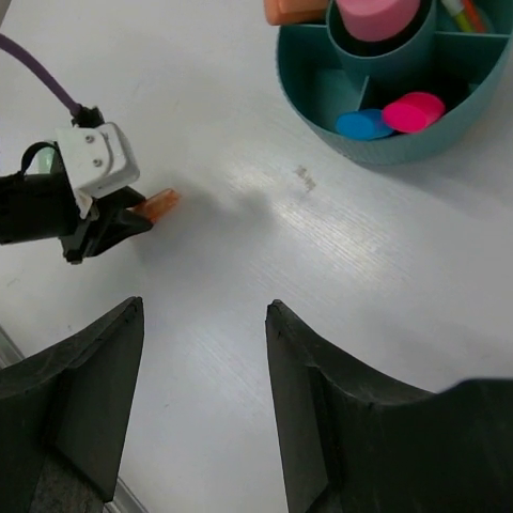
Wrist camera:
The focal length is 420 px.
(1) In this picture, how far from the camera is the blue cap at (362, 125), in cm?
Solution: Looks like 24.8 cm.
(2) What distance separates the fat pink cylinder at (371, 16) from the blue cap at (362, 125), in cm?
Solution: Straight line: 5.7 cm.
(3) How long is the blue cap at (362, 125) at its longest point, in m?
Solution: Best guess, 0.029 m.
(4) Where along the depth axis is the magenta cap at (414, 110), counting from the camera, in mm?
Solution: The camera is 241 mm from the magenta cap at (414, 110).
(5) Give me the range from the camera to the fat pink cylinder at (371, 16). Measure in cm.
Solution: I'd say 22.6 cm.
